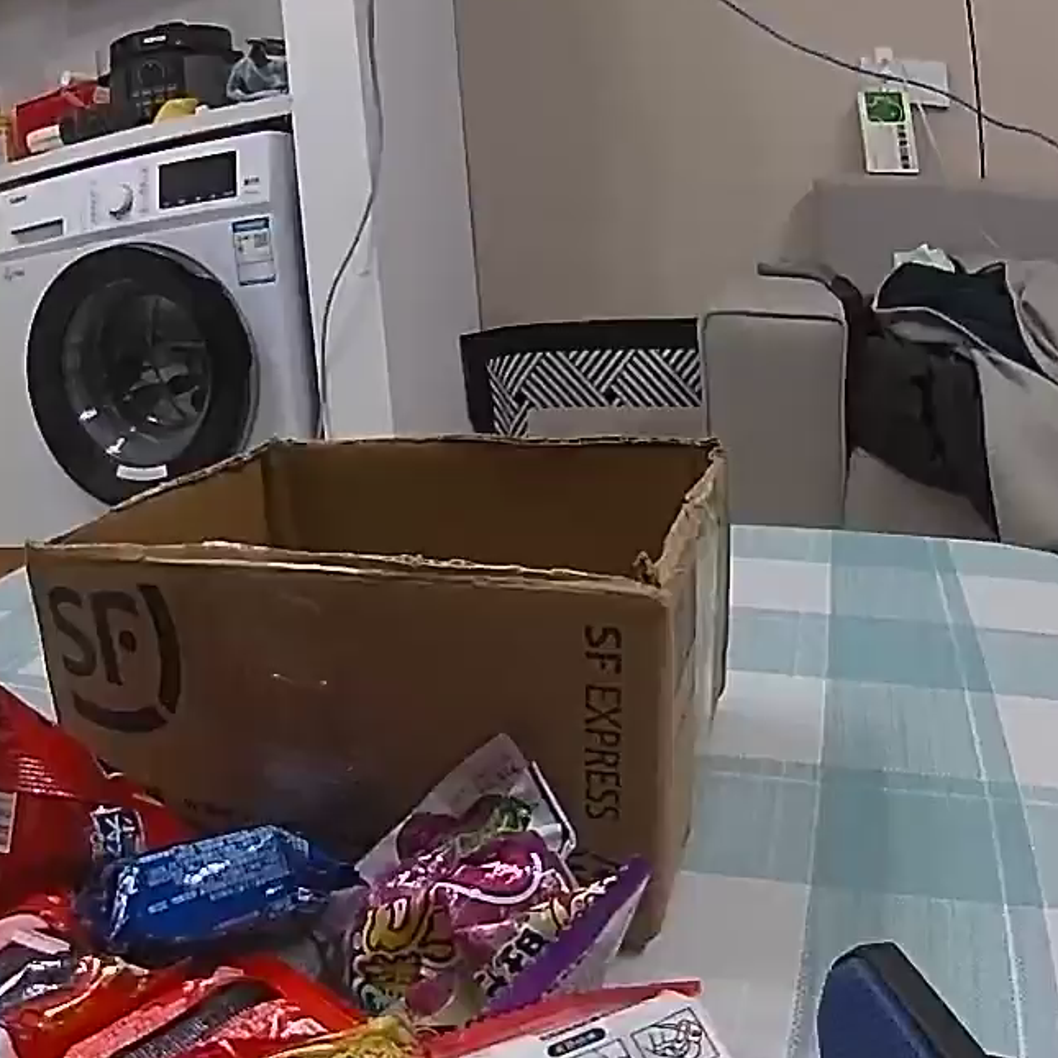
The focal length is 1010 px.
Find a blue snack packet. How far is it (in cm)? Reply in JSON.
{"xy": [237, 883], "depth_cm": 24.3}
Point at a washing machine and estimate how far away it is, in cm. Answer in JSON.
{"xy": [155, 320], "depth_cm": 167.2}
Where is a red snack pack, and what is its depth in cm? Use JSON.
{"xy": [45, 809], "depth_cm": 26.9}
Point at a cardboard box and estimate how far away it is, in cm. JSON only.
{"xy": [291, 630], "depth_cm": 25.3}
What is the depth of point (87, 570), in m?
0.28
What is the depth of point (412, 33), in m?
1.55
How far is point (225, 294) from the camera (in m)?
1.56
